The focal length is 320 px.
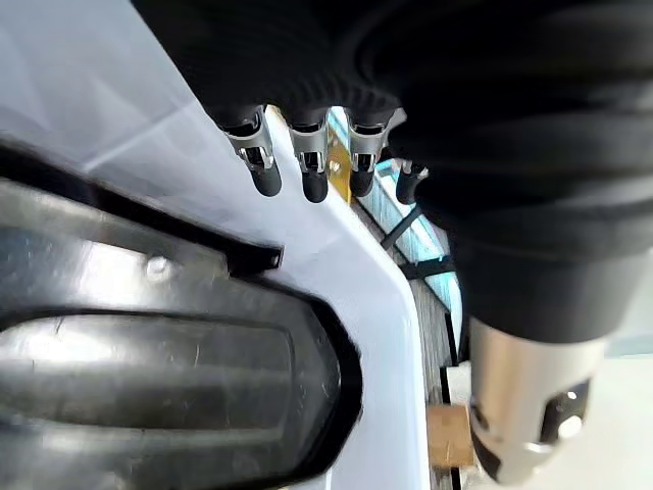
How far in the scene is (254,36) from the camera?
2.51 inches

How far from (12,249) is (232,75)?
161 mm

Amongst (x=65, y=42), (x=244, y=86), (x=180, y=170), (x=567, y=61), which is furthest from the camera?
(x=180, y=170)

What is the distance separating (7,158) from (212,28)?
0.18 meters

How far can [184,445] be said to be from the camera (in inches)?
7.63

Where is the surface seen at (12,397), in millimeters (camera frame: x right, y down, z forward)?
(-144, 60, 142)

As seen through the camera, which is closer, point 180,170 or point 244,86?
point 244,86

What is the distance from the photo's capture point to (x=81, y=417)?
6.30 inches

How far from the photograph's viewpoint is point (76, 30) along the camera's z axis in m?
0.13

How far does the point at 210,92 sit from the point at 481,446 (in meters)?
0.12

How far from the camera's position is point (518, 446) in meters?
0.08

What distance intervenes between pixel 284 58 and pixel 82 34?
5.11 inches

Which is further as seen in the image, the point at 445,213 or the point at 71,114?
the point at 71,114

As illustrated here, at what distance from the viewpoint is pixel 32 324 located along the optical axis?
154 millimetres

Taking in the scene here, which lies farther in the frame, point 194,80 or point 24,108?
point 24,108

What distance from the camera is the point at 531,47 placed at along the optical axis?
0.136 ft

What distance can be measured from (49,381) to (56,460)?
3.7 centimetres

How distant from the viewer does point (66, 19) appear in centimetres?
12.9

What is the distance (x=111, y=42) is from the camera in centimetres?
13.9

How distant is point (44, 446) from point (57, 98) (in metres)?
0.17

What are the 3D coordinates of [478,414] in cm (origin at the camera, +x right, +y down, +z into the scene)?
(3.6, 3.8, 8.1)

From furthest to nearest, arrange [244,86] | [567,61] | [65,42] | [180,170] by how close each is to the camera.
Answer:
[180,170] > [65,42] > [244,86] > [567,61]

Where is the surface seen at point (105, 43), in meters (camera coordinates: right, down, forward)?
(-0.099, -0.096, 0.139)
